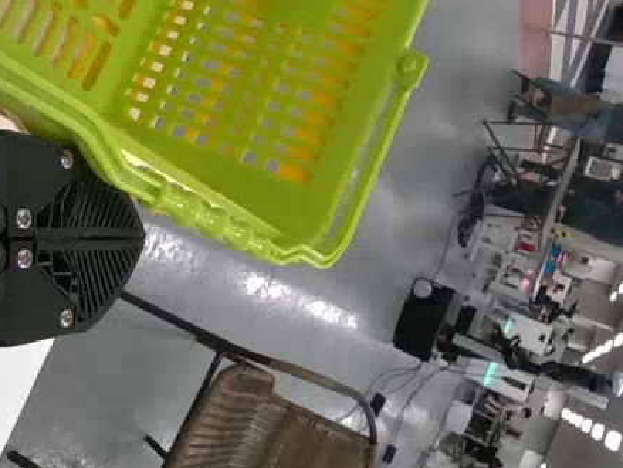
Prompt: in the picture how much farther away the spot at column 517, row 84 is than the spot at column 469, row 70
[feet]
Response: 4.8 feet

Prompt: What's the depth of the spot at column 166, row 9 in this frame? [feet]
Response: 1.3 feet

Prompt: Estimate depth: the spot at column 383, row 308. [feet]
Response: 12.7 feet

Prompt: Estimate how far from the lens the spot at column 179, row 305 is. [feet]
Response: 6.0 feet

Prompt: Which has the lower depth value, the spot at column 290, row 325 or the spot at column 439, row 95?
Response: the spot at column 290, row 325

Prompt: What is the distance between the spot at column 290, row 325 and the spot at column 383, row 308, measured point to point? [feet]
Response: 4.6 feet

